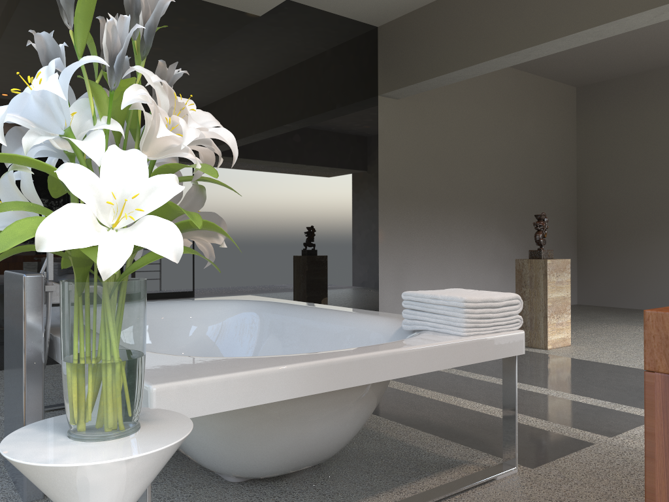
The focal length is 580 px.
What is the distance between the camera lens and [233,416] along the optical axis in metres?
1.69

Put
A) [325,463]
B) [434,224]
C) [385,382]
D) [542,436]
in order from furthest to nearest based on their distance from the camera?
1. [434,224]
2. [542,436]
3. [325,463]
4. [385,382]

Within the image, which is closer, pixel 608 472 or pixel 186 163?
pixel 608 472

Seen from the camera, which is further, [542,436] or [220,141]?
[220,141]

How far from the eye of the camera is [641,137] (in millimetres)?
7315

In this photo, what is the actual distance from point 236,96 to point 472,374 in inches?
115

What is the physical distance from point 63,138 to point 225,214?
3892mm

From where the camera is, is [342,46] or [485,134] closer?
[342,46]

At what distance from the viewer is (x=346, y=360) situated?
5.05 ft

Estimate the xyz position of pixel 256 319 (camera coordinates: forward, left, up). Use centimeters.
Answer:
(307, 41, -39)

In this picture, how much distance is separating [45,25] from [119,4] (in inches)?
22.2

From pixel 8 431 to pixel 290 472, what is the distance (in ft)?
3.31

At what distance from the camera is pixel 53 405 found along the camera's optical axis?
2.86 metres

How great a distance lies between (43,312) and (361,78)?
440 centimetres

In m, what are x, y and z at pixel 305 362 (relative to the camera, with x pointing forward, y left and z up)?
(1.47, 0.07, -0.30)

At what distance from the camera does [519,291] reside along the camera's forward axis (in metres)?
4.66

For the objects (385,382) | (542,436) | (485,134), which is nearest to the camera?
(385,382)

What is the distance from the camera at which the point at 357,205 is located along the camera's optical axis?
18.4 ft

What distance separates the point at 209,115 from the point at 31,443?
2.07ft

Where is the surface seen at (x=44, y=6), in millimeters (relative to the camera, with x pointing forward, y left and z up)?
(3951, 1976, 1625)

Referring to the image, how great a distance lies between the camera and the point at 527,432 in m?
2.48

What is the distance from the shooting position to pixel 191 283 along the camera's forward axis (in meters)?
4.58

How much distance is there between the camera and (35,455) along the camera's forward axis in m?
0.89
